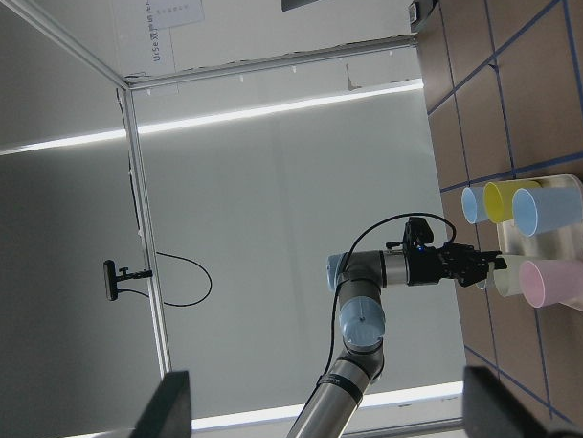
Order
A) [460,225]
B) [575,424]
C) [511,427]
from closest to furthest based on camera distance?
[511,427] → [575,424] → [460,225]

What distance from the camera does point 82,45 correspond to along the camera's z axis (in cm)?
109.6

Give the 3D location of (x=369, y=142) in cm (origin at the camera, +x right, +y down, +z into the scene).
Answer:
(44.5, -43.5, 252.9)

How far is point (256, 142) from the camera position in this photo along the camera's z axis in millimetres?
2570

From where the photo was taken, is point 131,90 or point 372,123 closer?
point 131,90

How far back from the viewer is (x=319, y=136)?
254.8 centimetres

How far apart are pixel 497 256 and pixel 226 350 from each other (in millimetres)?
2001

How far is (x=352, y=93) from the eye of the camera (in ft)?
8.28

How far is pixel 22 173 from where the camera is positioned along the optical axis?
258.1 centimetres

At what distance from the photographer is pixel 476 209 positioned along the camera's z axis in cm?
89.9

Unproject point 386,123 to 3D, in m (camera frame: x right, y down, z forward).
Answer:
(0.536, -0.542, 2.519)

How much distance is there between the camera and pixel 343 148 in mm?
2539

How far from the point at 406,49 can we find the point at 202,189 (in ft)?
5.04

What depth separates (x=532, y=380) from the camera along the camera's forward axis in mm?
940

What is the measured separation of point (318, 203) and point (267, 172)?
34.2 centimetres

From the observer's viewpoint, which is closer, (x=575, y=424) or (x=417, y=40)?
(x=575, y=424)

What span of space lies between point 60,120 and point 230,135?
97.8cm

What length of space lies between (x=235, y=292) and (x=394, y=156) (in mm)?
1202

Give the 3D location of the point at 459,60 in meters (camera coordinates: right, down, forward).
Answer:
(0.402, -0.379, 1.067)

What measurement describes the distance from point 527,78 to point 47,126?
2.57 m

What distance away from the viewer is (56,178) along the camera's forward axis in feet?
8.42

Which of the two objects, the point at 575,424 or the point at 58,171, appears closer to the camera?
the point at 575,424

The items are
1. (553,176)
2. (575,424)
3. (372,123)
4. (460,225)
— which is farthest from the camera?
(372,123)
